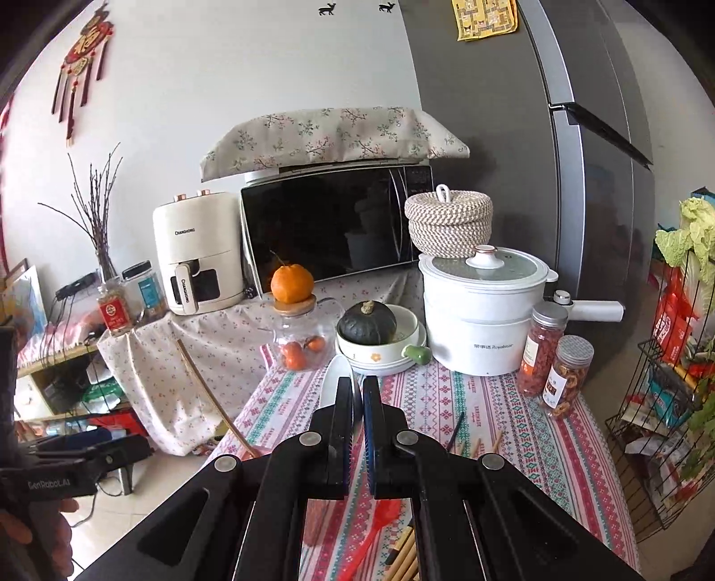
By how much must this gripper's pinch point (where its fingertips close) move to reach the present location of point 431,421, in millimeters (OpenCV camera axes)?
(105, 120, 243)

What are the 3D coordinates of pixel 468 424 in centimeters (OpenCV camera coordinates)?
(15.7, 15.9, 35.4)

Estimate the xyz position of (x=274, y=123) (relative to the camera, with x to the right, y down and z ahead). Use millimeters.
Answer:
(-169, -382, 434)

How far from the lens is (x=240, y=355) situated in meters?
0.67

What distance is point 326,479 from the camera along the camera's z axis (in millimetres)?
68

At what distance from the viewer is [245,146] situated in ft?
1.39

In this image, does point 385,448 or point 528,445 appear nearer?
point 385,448

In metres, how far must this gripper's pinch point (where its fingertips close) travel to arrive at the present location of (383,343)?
0.34

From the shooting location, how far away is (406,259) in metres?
0.66

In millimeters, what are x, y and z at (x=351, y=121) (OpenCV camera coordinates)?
(-16, -401, 473)

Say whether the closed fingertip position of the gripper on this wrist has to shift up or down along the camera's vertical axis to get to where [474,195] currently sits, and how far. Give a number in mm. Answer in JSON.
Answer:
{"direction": "up", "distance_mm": 259}

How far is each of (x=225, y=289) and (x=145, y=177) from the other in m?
0.53

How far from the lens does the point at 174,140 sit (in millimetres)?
599

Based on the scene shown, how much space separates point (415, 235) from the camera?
1.574 ft

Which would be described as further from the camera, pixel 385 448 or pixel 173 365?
pixel 173 365

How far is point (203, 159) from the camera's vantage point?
39.1 cm

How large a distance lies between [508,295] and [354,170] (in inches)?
16.05

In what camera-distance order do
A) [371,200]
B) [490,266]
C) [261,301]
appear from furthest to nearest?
[261,301] → [371,200] → [490,266]

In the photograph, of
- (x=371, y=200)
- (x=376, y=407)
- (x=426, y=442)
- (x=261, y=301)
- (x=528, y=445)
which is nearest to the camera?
(x=426, y=442)

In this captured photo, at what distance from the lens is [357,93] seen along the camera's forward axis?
71.4cm

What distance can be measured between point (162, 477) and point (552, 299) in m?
1.11

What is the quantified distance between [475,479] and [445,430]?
32.2cm

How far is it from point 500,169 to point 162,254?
2.858ft

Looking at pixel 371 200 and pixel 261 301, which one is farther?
pixel 261 301

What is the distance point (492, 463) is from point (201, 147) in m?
0.97

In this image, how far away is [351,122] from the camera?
18.64 inches

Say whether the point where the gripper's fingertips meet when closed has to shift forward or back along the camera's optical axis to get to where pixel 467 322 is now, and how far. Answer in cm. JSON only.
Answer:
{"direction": "forward", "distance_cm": 26.0}
